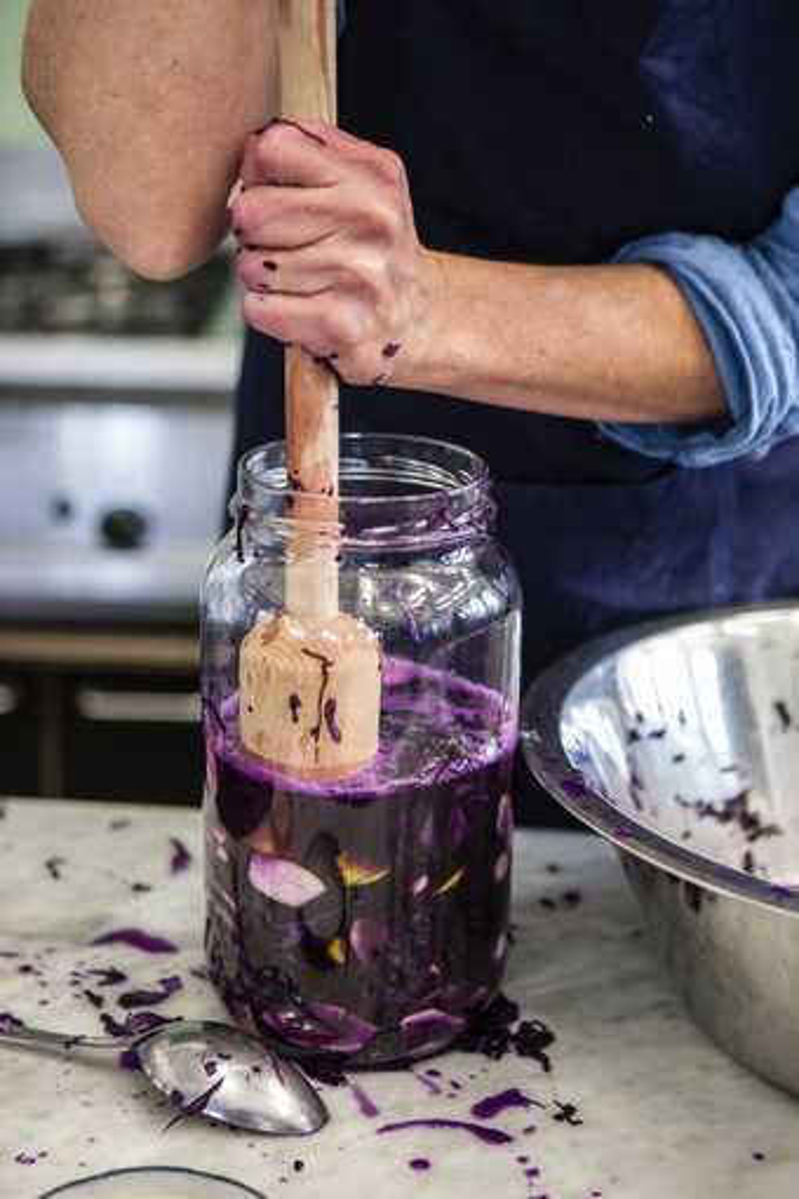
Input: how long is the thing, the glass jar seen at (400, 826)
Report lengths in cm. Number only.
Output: 24.3
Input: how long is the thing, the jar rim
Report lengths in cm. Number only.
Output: 10.1
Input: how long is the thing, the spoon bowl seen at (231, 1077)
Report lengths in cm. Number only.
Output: 7.6
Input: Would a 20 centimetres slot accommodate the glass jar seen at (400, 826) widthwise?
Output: Yes.
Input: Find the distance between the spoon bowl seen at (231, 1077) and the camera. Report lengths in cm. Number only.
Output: 117.9
